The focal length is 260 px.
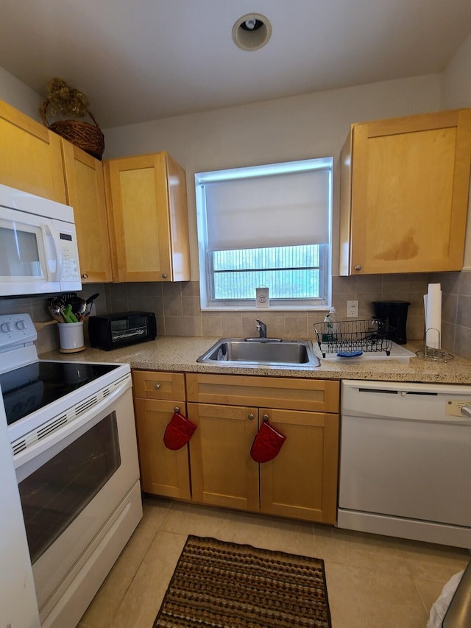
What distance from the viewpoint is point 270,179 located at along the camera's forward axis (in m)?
1.88

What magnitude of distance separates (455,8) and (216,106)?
51.0 inches

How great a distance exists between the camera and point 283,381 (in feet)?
4.31

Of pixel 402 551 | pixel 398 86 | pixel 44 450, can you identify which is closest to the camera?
pixel 44 450

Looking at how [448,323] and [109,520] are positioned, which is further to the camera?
[448,323]

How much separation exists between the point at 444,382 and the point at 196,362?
3.92 feet

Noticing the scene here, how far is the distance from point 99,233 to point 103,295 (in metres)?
0.62

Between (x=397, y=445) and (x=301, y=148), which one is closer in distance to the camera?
(x=397, y=445)

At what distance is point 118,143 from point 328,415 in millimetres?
2414

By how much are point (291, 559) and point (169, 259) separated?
1.79m

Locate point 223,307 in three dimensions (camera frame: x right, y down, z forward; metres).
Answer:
(-0.10, -0.05, 2.05)

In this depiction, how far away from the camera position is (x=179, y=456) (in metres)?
1.49

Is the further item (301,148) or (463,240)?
(301,148)

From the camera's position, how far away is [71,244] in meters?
1.35

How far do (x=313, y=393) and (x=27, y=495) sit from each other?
1218 mm

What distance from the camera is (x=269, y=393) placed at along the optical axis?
4.41 feet

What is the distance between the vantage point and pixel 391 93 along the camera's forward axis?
5.26ft

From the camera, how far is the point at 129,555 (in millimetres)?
1311

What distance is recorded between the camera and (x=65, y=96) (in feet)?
5.03

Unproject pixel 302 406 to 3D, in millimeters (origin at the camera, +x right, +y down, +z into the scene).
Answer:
(344, 470, 1309)

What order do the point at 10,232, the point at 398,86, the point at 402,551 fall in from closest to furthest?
the point at 10,232, the point at 402,551, the point at 398,86

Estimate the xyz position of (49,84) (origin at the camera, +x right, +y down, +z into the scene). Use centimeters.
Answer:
(-109, -135, 151)

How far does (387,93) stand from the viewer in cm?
161
